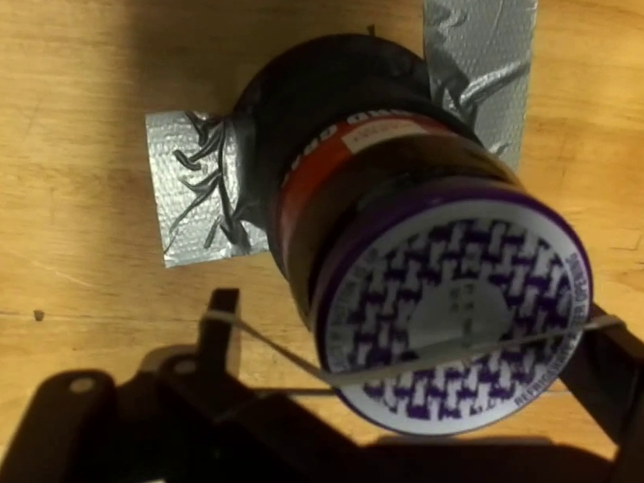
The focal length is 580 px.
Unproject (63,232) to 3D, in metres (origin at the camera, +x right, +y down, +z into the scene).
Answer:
(-0.114, -0.004, 0.249)

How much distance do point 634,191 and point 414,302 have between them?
0.672 feet

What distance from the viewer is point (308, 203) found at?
0.536 feet

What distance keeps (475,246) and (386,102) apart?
0.250 feet

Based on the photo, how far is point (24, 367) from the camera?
0.899 ft

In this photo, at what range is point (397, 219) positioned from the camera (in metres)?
0.128

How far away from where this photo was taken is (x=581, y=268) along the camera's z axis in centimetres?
13.8

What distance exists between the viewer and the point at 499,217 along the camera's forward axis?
13.0cm

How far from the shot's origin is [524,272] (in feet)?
0.451

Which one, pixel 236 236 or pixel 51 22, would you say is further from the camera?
pixel 236 236

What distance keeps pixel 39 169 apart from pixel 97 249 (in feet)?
0.140

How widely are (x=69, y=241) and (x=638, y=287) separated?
11.30 inches

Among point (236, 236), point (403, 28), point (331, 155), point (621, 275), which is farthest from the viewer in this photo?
point (621, 275)

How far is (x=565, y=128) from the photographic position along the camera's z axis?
10.68 inches

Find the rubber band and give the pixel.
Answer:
(410, 366)

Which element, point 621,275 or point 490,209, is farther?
point 621,275

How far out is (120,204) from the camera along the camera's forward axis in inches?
9.79

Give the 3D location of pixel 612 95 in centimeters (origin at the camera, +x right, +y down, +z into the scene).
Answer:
(13.0, -6.6, 26.9)
